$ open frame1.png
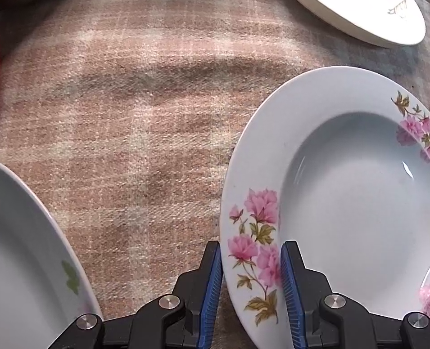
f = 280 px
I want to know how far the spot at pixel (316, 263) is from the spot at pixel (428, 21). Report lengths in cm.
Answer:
35.4
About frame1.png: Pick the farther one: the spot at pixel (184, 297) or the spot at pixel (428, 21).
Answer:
spot at pixel (428, 21)
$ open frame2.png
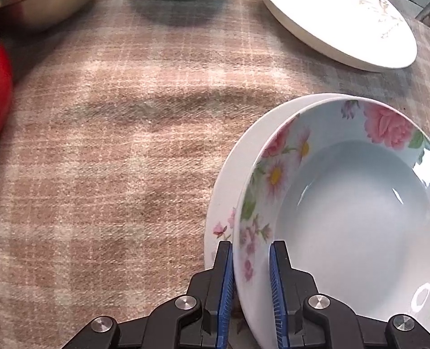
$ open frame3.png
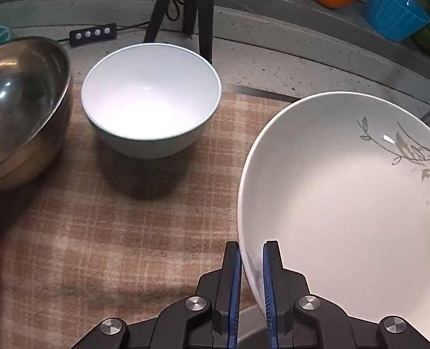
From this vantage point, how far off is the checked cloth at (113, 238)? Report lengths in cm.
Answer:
20.2
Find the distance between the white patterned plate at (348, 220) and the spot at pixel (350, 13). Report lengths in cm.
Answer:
36.8
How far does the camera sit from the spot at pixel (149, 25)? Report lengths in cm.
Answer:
27.2
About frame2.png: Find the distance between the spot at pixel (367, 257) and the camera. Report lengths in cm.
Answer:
15.4
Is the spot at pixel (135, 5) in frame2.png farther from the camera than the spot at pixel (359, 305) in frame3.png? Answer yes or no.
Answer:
yes
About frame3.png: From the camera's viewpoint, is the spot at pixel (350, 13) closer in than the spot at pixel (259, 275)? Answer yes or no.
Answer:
no
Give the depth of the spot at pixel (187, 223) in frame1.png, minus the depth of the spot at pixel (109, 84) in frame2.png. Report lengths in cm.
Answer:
-3.1
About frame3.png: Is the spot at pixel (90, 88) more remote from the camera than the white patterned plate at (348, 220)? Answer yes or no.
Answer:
yes
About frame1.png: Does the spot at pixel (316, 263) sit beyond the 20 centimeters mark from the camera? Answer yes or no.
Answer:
no
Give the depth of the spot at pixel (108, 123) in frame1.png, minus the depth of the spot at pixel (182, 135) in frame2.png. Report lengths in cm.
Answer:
-2.6
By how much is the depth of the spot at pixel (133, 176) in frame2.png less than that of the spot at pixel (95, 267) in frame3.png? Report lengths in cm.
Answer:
2.6
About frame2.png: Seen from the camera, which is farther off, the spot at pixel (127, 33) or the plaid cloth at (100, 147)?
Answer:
spot at pixel (127, 33)
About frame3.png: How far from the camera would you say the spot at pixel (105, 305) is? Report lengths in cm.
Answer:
18.0
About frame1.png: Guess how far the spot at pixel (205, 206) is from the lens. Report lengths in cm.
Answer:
14.9
